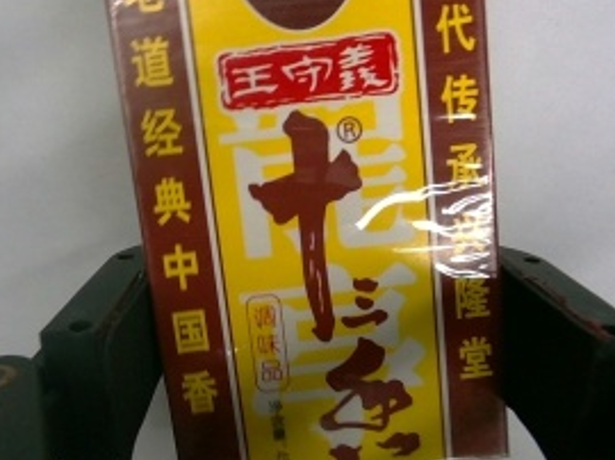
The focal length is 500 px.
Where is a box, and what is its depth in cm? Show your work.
Position in the image: (304, 78)
Edges: (144, 236), (493, 198)
Apparent size = sqrt((493 - 144)**2 + (236 - 198)**2) = 351 px
Real size ~ 5.2 cm
Depth = focal length * real size / apparent size = 500 * 5.2 / 351 = 7.4 cm
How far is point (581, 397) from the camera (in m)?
0.065
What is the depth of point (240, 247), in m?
0.074
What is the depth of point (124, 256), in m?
0.089
